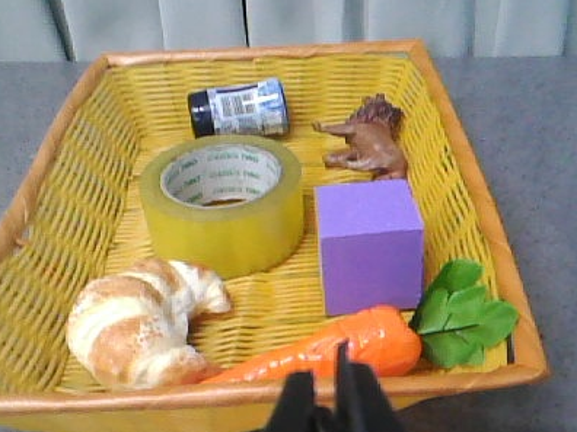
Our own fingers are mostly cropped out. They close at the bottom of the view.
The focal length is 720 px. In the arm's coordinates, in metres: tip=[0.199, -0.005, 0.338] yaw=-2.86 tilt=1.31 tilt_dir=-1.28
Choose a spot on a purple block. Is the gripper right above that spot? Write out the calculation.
Purple block: pixel (369, 245)
Spot straight below the gripper: below the image
Gap right in the image ≈ 0.018 m
Gap up in the image ≈ 0.253 m
Image right, in the arm's axes = (cos(yaw), sin(yaw)) = (cos(-2.86), sin(-2.86)) = (-0.961, -0.278)
Image up, in the arm's axes = (-sin(yaw), cos(yaw)) = (0.278, -0.961)
Move = gap right × image right + gap up × image up = 0.018 × (-0.961, -0.278) + 0.253 × (0.278, -0.961) = (0.053, -0.248) m
New position = tip + move = (0.199, -0.005) + (0.053, -0.248) = (0.252, -0.253) m
Length of the move = √(0.053² + (-0.248)²) = 0.254 m
Lined up (within 0.02 m)? 0.254 ≥ 0.02, so no
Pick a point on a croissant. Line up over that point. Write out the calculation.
Croissant: pixel (144, 319)
Spot straight below the gripper: below the image
Gap right in the image ≈ -0.102 m
Gap up in the image ≈ 0.201 m
Image right, in the arm's axes = (cos(yaw), sin(yaw)) = (cos(-2.86), sin(-2.86)) = (-0.961, -0.278)
Image up, in the arm's axes = (-sin(yaw), cos(yaw)) = (0.278, -0.961)
Move = gap right × image right + gap up × image up = -0.102 × (-0.961, -0.278) + 0.201 × (0.278, -0.961) = (0.154, -0.165) m
New position = tip + move = (0.199, -0.005) + (0.154, -0.165) = (0.353, -0.170) m
Length of the move = √(0.154² + (-0.165)²) = 0.226 m
Lined up before the move (within 0.02 m)? 0.226 ≥ 0.02, so no
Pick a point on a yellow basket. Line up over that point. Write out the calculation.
Yellow basket: pixel (2, 303)
Spot straight below the gripper: below the image
Gap right in the image ≈ -0.185 m
Gap up in the image ≈ 0.222 m
Image right, in the arm's axes = (cos(yaw), sin(yaw)) = (cos(-2.86), sin(-2.86)) = (-0.961, -0.278)
Image up, in the arm's axes = (-sin(yaw), cos(yaw)) = (0.278, -0.961)
Move = gap right × image right + gap up × image up = -0.185 × (-0.961, -0.278) + 0.222 × (0.278, -0.961) = (0.240, -0.162) m
New position = tip + move = (0.199, -0.005) + (0.240, -0.162) = (0.439, -0.167) m
Length of the move = √(0.240² + (-0.162)²) = 0.290 m
Lined up before the move (within 0.02 m)? 0.290 ≥ 0.02, so no
